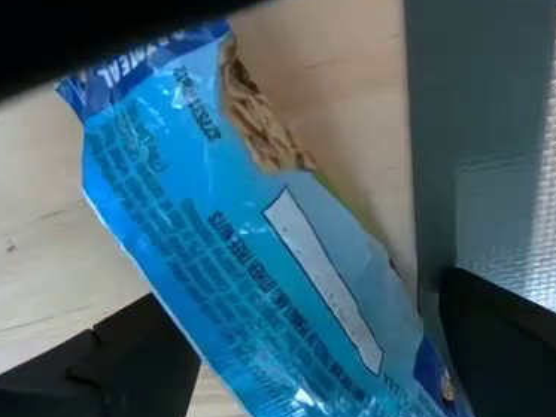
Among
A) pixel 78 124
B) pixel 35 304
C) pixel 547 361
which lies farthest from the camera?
pixel 35 304

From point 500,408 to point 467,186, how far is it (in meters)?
0.043

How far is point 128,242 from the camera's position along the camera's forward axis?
7.4 centimetres

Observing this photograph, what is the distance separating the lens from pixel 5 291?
0.112 meters

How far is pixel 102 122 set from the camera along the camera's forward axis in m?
0.070

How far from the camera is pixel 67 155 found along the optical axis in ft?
0.304

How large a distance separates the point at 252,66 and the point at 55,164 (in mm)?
43

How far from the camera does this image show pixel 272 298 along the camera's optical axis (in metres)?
0.080

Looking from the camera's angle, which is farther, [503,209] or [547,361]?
[503,209]

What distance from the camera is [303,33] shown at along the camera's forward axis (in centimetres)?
8.2

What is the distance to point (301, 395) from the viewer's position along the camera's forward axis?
0.289 ft

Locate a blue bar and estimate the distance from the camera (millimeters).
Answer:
(267, 271), 78 millimeters

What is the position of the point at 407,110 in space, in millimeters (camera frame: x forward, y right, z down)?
(90, 24, -18)

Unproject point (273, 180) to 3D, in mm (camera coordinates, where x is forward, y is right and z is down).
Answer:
(74, -1, -4)

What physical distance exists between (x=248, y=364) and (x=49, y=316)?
0.060 meters

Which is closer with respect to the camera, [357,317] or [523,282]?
[357,317]

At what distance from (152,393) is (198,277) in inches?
0.76

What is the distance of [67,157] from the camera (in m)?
0.093
